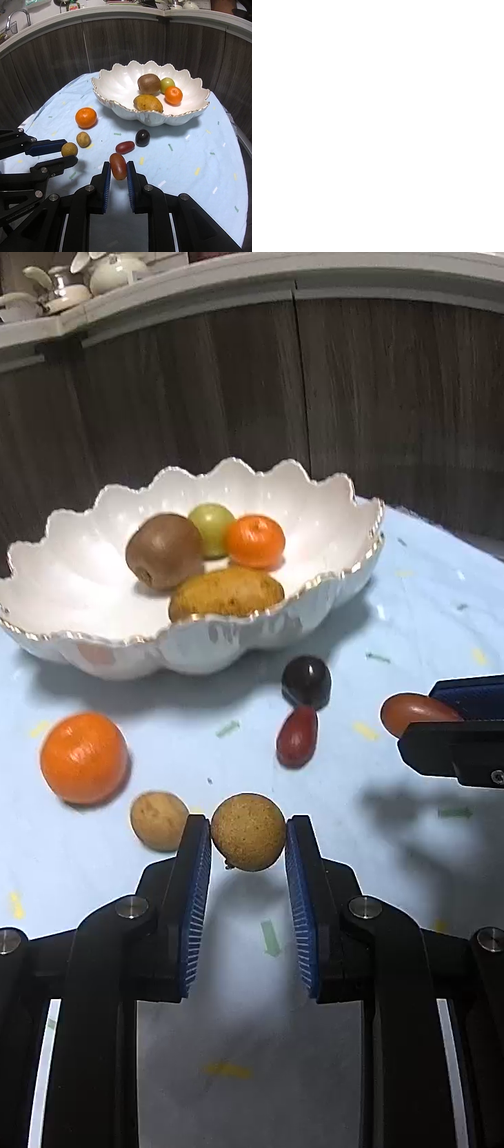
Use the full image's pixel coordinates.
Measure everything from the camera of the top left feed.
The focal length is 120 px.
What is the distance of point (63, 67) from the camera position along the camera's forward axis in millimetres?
490

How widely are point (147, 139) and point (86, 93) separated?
0.249 metres

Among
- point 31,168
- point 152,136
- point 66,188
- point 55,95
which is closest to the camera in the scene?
point 31,168

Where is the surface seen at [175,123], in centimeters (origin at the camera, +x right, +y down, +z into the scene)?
(8.7, -0.6, 20.0)

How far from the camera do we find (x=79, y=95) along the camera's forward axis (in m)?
0.341

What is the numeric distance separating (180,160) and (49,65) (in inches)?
25.63

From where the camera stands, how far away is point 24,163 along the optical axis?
0.173m

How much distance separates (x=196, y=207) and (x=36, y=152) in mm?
168

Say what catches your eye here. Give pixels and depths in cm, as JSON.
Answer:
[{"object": "red oval fruit", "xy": [118, 168], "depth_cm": 11.2}]

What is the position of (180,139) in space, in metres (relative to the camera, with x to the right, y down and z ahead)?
(0.105, 0.026, 0.215)

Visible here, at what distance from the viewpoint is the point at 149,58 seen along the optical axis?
0.612 metres

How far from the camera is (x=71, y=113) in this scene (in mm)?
282

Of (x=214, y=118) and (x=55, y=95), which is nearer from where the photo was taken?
(x=214, y=118)

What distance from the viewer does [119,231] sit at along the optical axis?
0.354ft

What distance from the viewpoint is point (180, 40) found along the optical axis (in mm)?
443

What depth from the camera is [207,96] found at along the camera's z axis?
0.219 metres

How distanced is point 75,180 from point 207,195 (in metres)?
0.212

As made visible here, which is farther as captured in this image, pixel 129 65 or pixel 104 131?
pixel 129 65
